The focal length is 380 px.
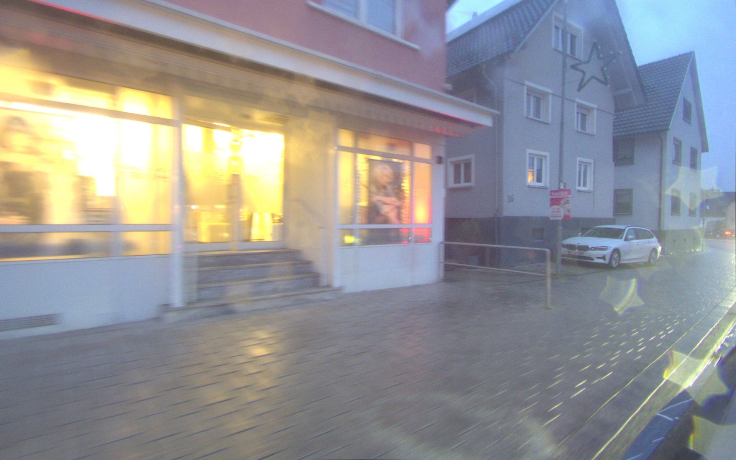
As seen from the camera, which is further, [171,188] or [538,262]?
[538,262]

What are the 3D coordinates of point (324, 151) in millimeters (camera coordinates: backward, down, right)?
(-6581, -1226, -675)

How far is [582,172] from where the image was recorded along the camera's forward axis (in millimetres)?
15753

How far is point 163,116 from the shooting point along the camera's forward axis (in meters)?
5.00

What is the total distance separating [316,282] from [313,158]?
2082 mm

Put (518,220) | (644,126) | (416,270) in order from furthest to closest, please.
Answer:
(644,126), (518,220), (416,270)

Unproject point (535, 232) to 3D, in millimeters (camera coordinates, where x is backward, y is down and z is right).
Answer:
(-13895, 247, 6286)

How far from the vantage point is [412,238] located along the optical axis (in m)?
7.86

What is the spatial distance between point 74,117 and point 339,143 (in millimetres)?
3534

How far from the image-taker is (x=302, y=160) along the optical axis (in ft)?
22.8

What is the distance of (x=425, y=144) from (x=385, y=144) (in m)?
1.16

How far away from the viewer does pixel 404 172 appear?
8.89 meters

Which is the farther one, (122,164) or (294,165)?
(294,165)

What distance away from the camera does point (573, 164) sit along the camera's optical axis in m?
15.1

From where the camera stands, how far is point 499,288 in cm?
803

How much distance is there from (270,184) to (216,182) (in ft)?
3.12

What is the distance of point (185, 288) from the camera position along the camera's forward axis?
202 inches

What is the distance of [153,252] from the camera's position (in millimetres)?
4945

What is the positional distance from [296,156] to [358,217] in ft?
5.22

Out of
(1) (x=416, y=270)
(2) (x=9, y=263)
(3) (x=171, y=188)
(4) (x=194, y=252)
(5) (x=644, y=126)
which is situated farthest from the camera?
(5) (x=644, y=126)

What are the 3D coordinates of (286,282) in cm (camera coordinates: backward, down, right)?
(-612, 88, -122)

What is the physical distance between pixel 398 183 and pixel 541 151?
7.85 m

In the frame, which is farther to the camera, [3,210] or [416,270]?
[416,270]
